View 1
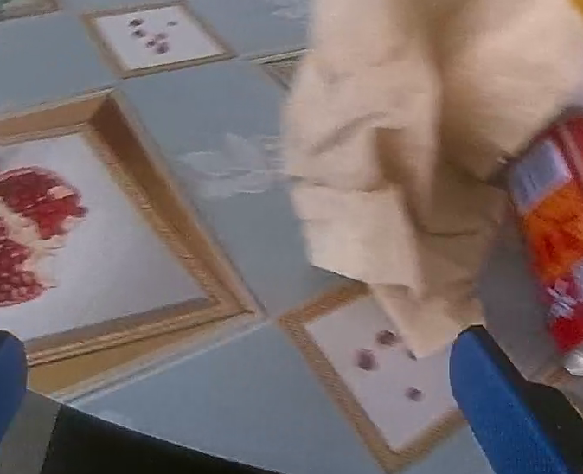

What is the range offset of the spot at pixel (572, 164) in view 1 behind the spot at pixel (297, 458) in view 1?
about 0.028 meters

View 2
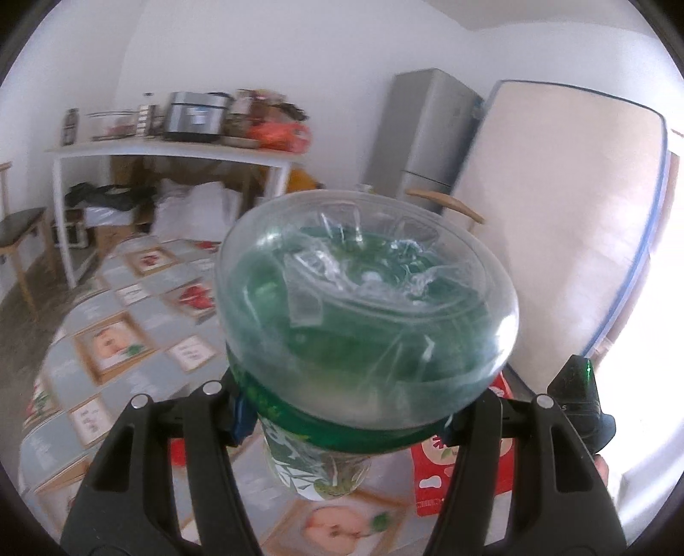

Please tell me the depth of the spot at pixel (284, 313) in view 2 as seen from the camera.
about 0.072 meters

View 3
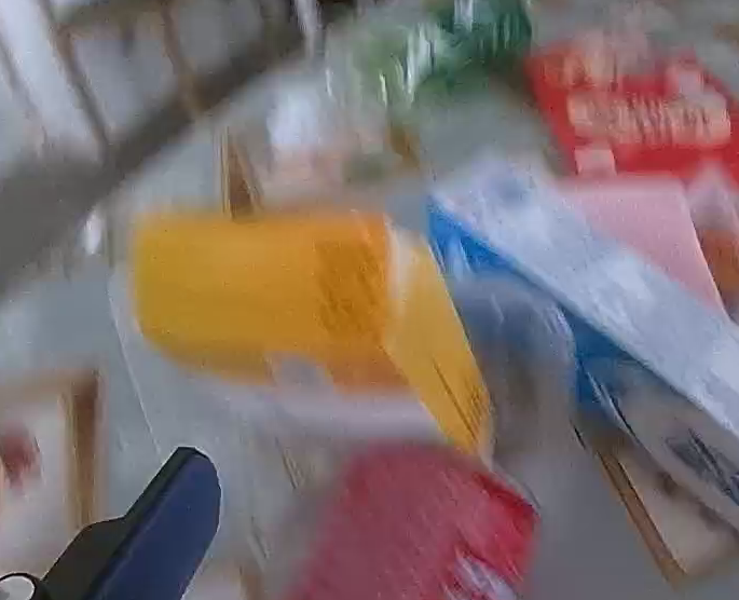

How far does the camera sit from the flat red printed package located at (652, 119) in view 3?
about 0.385 meters

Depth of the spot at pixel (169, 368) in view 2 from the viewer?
about 0.308 meters

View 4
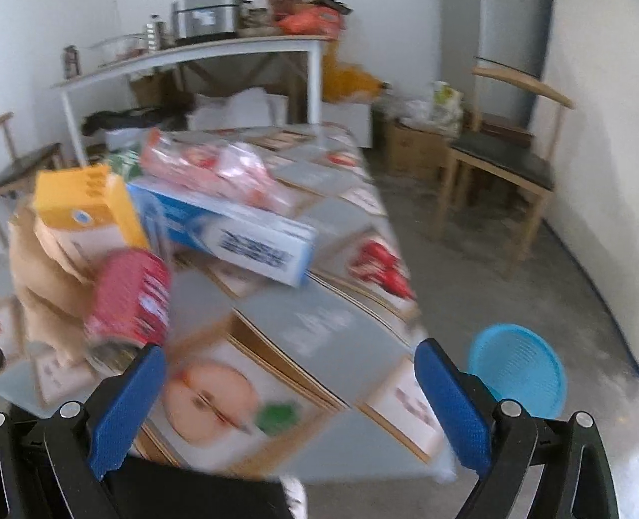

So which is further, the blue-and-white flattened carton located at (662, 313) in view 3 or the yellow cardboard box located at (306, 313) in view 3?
the blue-and-white flattened carton

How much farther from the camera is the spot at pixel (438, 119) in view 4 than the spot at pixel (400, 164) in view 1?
1.387 meters

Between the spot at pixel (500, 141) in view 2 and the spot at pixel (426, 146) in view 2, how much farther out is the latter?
about 0.296 meters

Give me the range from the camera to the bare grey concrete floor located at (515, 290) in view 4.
about 0.986 meters

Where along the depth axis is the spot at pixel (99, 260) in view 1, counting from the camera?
about 0.181 meters

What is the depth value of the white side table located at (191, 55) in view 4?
about 0.840 meters

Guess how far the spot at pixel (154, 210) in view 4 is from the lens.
about 0.274 meters

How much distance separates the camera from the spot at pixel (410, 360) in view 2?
about 0.066 meters

